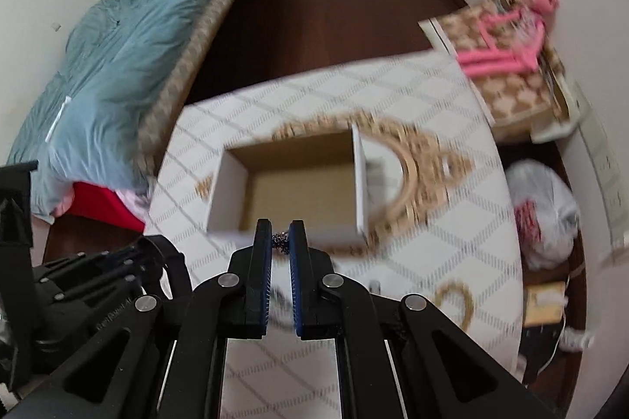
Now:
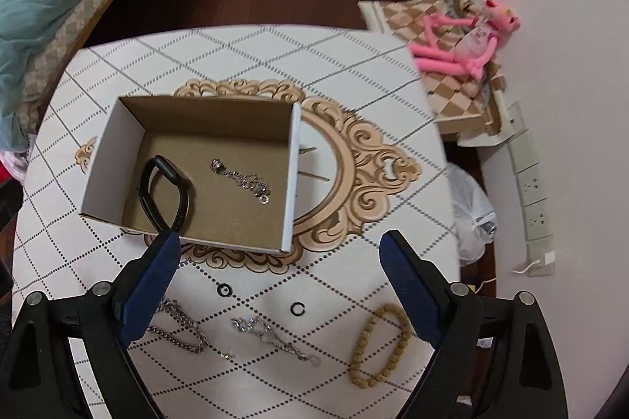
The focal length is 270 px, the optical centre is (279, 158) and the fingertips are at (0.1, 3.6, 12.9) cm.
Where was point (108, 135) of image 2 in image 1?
[222, 172]
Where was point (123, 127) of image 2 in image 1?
[232, 169]
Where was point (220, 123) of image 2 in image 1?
[307, 153]
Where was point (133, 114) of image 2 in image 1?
[238, 159]
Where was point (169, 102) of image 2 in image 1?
[266, 146]
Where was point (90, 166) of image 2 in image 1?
[211, 195]
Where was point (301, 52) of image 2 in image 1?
[366, 84]
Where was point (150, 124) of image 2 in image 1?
[252, 167]
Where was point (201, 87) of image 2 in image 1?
[293, 128]
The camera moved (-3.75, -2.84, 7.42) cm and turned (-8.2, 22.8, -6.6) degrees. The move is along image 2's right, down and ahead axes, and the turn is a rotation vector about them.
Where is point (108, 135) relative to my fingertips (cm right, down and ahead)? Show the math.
Same point in image 1: (222, 172)
Lens distortion: too large to triangulate
Depth by eye ≈ 21.5 cm
Right of the camera ≈ -16.0 cm
Down from the camera ≈ -2.2 cm
From the fingertips = (right, down, depth) − fingertips = (-16.0, -2.2, 21.5) − (0.1, 3.6, 12.9) = (-16.1, -5.8, 8.6) cm
Between the fingers? no
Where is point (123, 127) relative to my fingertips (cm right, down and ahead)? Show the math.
Same point in image 1: (232, 169)
Lens distortion: too large to triangulate
Depth by eye ≈ 23.8 cm
Right of the camera ≈ -15.7 cm
Down from the camera ≈ -3.2 cm
From the fingertips = (right, down, depth) − fingertips = (-15.7, -3.2, 23.8) − (0.1, 3.6, 12.9) = (-15.8, -6.8, 10.9) cm
Between the fingers? no
